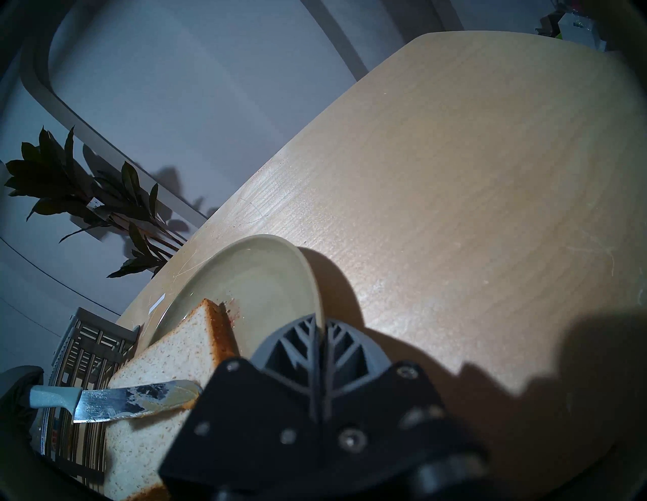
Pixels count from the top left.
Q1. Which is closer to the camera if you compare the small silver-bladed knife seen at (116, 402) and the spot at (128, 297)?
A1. the small silver-bladed knife seen at (116, 402)

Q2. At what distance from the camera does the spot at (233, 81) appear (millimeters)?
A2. about 1268 millimeters

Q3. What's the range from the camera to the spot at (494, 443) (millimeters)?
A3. about 63 millimeters

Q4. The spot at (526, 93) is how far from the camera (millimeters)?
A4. about 128 millimeters

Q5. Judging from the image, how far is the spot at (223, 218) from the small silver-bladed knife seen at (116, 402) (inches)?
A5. about 9.9 inches

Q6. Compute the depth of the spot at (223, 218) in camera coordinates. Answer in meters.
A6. about 0.333 meters

